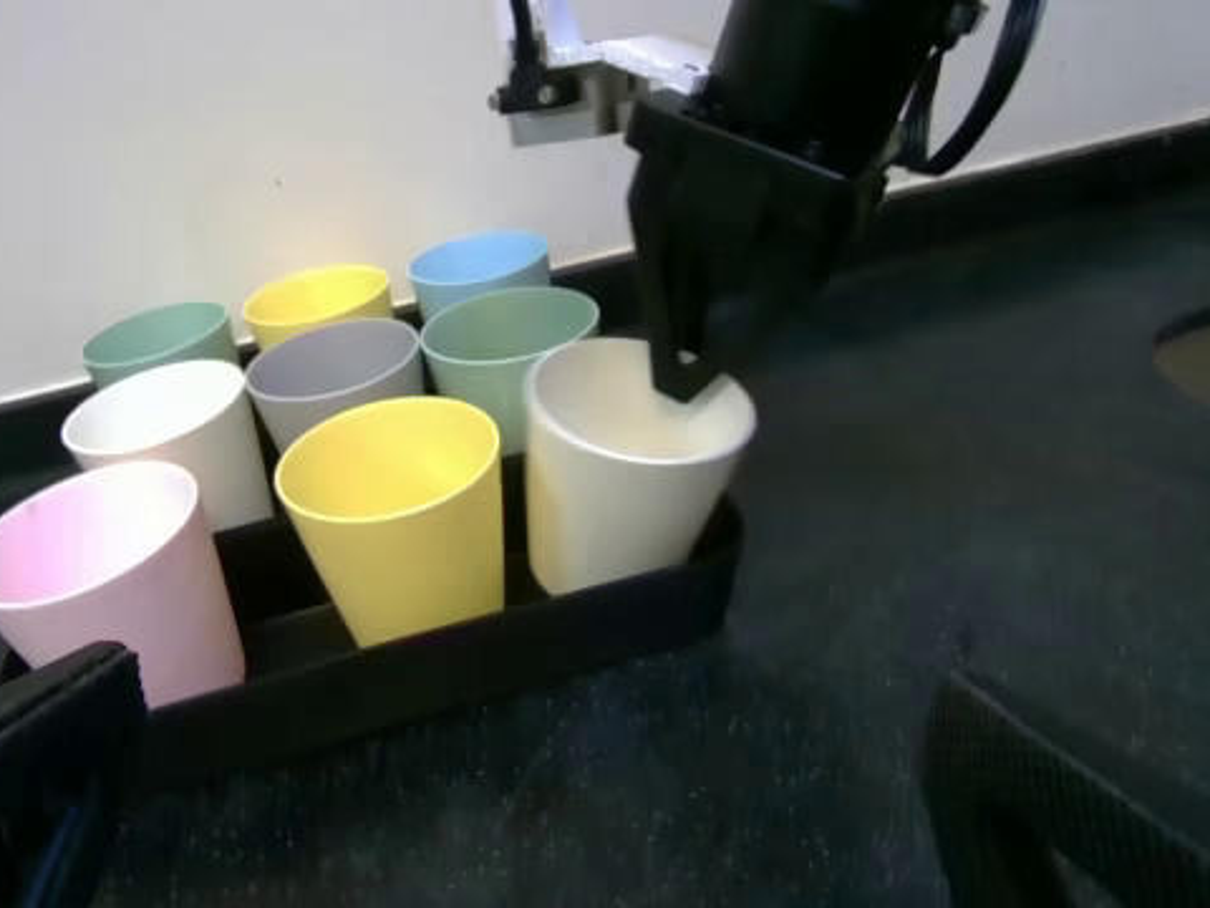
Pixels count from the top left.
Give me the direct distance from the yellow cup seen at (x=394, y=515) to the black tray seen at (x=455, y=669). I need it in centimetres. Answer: 6.8 cm
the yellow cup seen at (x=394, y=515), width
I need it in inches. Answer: 2.6 in wide.
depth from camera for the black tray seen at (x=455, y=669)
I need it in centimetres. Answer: It's 28.0 cm away.
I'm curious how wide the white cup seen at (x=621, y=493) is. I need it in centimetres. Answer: About 6.9 cm, judging by the image.
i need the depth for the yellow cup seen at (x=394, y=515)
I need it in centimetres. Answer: Maybe 24.4 cm.
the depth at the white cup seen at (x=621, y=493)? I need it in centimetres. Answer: 26.1 cm from the camera.
